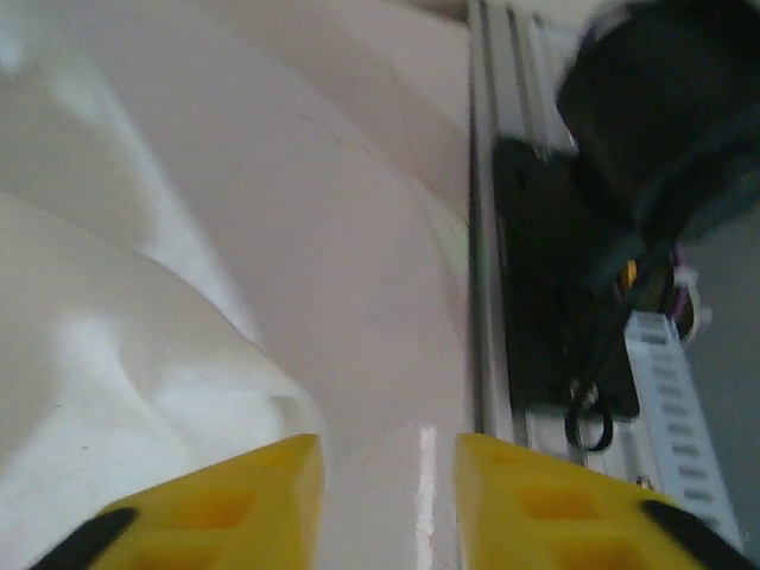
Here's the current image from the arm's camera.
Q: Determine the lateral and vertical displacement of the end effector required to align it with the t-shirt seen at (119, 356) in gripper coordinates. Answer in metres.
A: 0.106 metres left; 0.033 metres down
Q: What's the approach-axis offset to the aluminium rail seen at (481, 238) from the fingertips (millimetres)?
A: ~194 millimetres
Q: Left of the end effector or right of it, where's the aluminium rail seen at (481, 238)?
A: right
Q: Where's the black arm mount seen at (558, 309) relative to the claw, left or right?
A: right
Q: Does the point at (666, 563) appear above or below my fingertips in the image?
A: below
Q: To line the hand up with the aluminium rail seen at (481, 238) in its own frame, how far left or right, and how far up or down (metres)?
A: 0.057 metres right; 0.024 metres down
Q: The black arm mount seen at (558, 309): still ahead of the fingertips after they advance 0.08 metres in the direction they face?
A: yep
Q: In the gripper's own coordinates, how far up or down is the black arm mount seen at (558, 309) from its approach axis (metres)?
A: 0.051 metres down
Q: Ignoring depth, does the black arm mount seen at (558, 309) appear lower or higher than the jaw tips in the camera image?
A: higher
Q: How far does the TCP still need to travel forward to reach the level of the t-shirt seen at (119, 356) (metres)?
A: ~0.083 metres
